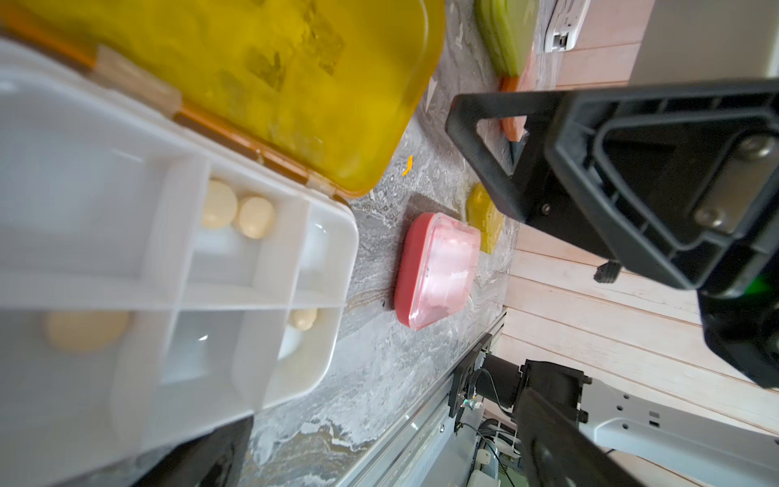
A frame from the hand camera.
- Which way and how far, horizontally and vertically, to line the fingers up with the white tray located at (106, 173)? Roughly is fine. Spell it out.
- left two inches, up three inches
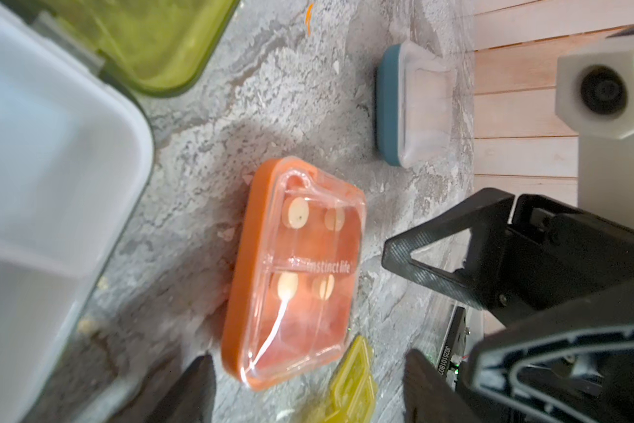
- Which way and how far, horizontally and vertically, to line the fingers up with the lid located at (305, 212)? Roughly is fine. Spell it out.
- left zero inches, up one inch
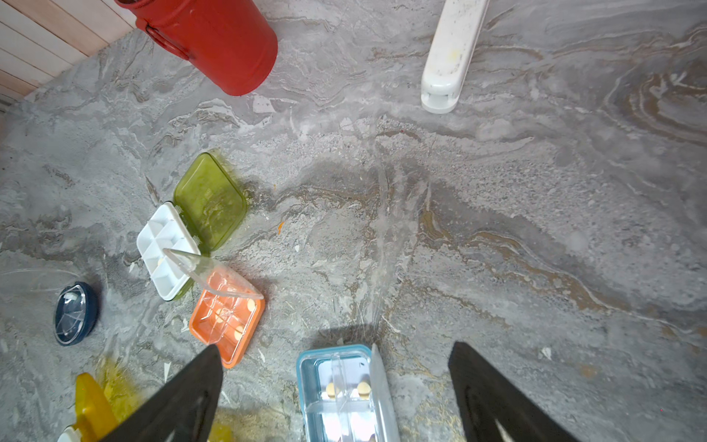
- Which way and how far, horizontally and vertically, to line the fingers up with the slim white plastic stick located at (462, 19)? Roughly is fine. Spell it out.
- right four inches, up five inches
